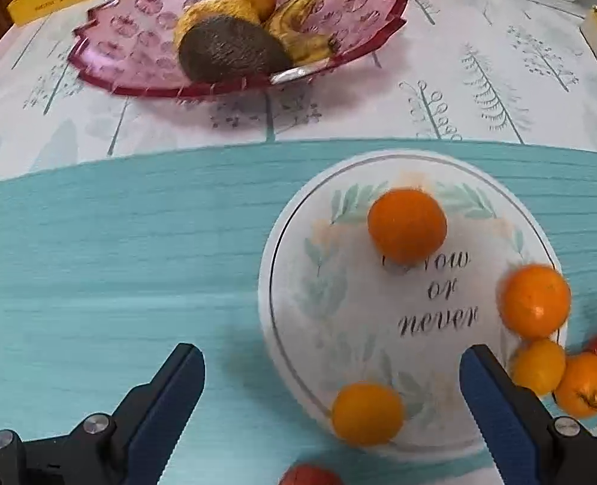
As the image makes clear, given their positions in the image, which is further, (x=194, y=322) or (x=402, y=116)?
(x=402, y=116)

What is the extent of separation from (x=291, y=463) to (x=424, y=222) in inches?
5.81

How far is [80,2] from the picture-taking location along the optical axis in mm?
404

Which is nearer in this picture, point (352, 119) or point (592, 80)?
point (352, 119)

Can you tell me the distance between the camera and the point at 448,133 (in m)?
0.265

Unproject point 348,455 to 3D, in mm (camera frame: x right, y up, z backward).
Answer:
(25, -112, -169)

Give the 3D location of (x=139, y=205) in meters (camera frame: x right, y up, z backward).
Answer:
(-0.110, 0.026, -0.237)

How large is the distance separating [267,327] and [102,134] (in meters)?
0.212

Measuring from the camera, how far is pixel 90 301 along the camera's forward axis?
20.7 cm

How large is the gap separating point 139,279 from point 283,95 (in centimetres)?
17.9

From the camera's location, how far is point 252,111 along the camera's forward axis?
27.4 cm

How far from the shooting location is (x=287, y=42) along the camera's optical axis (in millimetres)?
243

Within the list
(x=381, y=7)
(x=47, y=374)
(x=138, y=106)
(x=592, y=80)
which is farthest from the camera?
(x=592, y=80)

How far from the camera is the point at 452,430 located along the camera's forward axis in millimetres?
173

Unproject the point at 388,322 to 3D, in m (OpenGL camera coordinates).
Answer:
(0.051, -0.046, -0.201)

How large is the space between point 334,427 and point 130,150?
0.238 metres

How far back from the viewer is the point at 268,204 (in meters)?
0.236

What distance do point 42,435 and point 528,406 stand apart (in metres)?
0.253

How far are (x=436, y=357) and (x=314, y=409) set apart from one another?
2.94 inches

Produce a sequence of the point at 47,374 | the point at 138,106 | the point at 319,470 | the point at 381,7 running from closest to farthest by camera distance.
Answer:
the point at 319,470 → the point at 47,374 → the point at 381,7 → the point at 138,106

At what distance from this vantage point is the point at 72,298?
0.208 meters

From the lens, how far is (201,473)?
0.540ft

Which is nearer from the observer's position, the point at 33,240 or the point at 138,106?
the point at 33,240
